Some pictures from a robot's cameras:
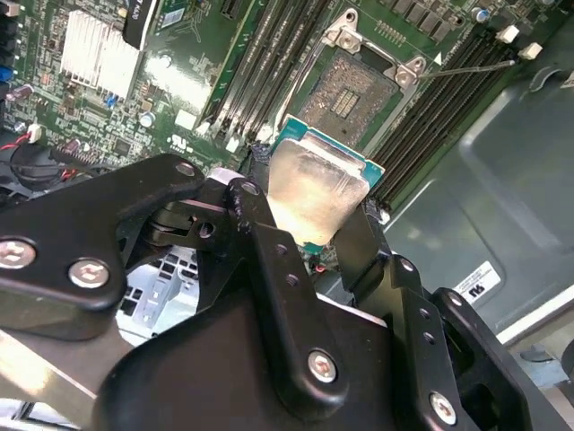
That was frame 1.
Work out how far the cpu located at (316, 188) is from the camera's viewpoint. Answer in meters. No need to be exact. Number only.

0.14

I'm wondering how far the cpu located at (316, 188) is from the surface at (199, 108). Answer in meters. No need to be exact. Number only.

0.15

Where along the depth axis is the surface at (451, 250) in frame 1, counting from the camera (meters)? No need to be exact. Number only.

0.23

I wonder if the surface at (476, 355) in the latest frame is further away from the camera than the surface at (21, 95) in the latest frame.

No.

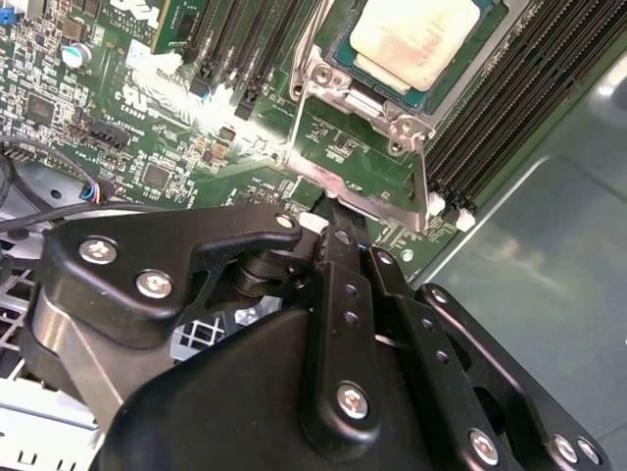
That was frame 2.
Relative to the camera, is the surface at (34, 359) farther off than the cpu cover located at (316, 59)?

No.

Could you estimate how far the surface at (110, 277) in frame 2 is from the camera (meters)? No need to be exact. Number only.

0.07

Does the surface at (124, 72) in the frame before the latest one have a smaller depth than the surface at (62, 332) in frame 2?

No.

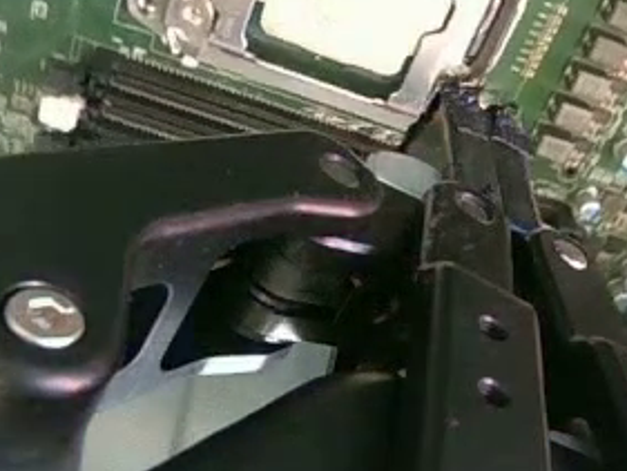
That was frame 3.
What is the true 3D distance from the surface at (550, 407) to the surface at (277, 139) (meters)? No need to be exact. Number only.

0.05

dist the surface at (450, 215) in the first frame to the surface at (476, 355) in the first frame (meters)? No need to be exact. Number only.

0.17

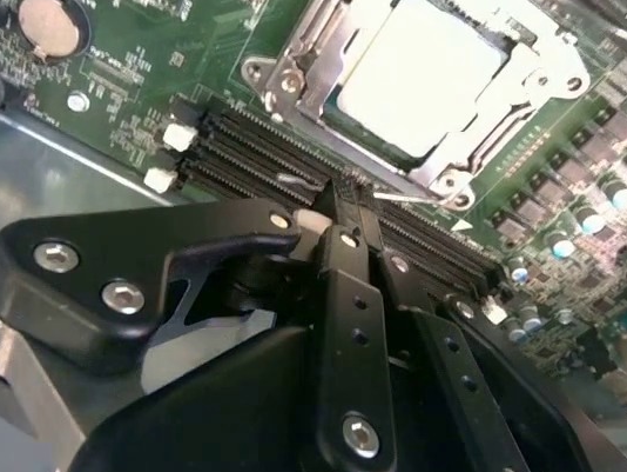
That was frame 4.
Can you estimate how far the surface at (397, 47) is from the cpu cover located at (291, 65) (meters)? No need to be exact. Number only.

0.04

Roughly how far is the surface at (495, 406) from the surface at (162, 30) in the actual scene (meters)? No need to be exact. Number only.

0.15

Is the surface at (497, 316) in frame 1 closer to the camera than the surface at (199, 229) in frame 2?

No.

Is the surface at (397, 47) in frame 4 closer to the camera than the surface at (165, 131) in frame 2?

Yes.

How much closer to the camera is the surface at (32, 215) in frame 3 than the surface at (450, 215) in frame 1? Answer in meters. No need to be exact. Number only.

0.16

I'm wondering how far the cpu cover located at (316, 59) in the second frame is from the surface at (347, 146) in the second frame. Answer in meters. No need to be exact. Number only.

0.04

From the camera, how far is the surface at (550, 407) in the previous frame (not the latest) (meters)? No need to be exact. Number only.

0.10

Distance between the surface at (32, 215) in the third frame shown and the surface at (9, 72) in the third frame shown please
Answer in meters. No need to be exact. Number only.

0.18

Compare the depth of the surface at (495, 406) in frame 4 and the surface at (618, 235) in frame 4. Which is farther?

surface at (618, 235) in frame 4

